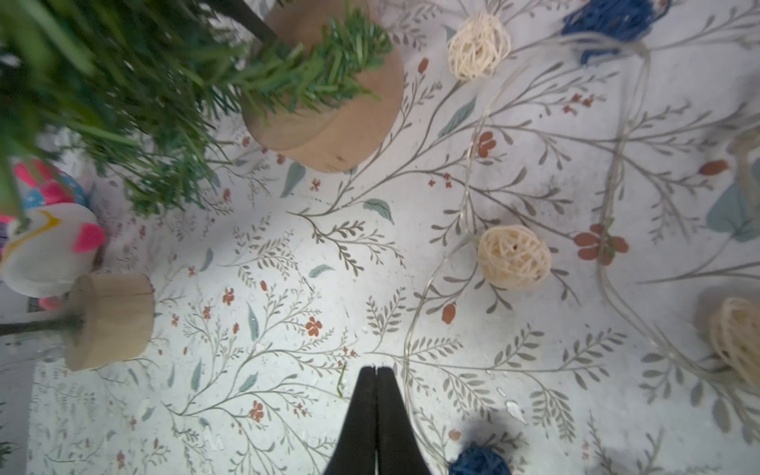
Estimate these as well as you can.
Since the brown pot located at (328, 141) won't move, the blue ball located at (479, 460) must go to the left in the image to meet it.
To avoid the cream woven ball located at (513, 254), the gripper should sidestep left.
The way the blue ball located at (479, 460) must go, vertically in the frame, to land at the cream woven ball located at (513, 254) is up.
